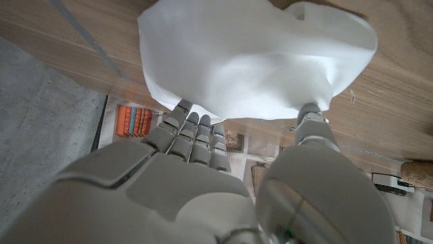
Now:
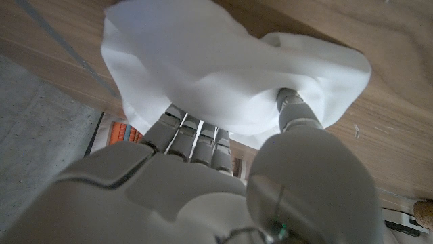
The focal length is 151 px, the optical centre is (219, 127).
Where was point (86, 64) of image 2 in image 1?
[98, 46]
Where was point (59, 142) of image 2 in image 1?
[70, 126]
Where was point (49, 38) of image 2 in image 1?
[63, 21]
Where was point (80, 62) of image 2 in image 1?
[92, 43]
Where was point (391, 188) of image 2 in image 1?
[382, 151]
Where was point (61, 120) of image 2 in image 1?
[68, 105]
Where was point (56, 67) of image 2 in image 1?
[64, 50]
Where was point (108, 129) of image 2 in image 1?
[114, 112]
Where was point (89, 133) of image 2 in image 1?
[95, 117]
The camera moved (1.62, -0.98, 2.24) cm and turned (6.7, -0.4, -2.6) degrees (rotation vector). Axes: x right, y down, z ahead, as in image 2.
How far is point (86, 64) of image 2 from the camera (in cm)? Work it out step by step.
Same point in image 1: (98, 46)
Lens distortion: small, but non-square pixels can throw off triangulation
Estimated depth ≈ 22.6 cm
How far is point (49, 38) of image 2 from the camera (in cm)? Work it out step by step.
Same point in image 1: (63, 21)
Lens distortion: small, but non-square pixels can throw off triangulation
Estimated depth ≈ 18.9 cm
